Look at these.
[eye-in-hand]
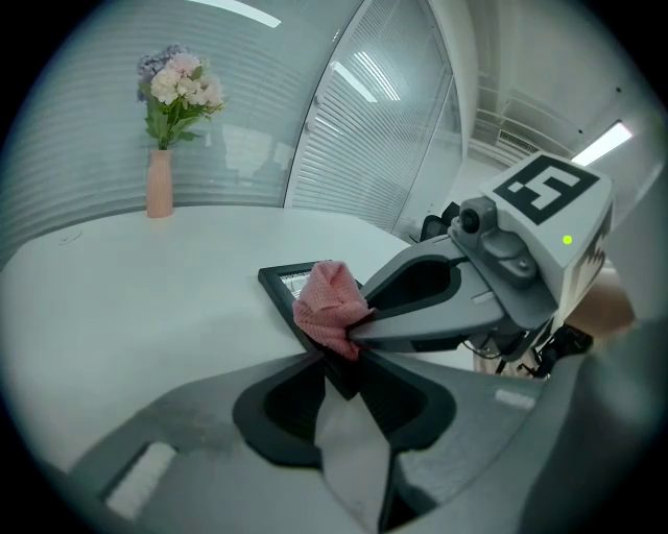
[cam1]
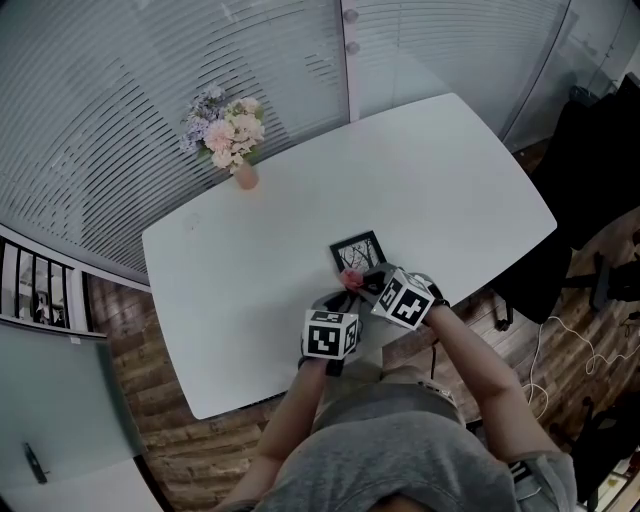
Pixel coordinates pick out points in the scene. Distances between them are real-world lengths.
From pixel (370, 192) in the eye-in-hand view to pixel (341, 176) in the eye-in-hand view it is 26.4 centimeters.
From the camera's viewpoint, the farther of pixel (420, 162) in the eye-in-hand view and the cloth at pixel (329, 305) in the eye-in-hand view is pixel (420, 162) in the eye-in-hand view.
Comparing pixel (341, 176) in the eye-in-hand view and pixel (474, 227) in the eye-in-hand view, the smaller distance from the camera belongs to pixel (474, 227) in the eye-in-hand view.
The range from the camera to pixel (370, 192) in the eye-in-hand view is 82.4 centimeters.
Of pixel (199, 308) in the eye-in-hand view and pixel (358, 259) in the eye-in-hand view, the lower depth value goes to pixel (199, 308) in the eye-in-hand view.
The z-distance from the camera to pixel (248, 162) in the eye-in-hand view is 35.6 centimeters.
